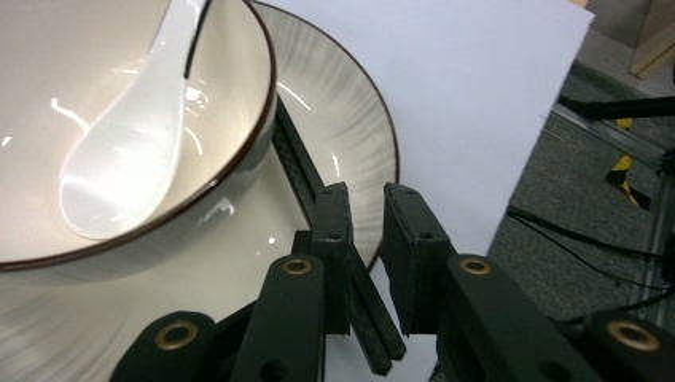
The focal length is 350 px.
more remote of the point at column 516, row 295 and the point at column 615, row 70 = point at column 615, row 70
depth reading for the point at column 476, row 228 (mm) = 169
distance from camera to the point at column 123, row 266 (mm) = 88
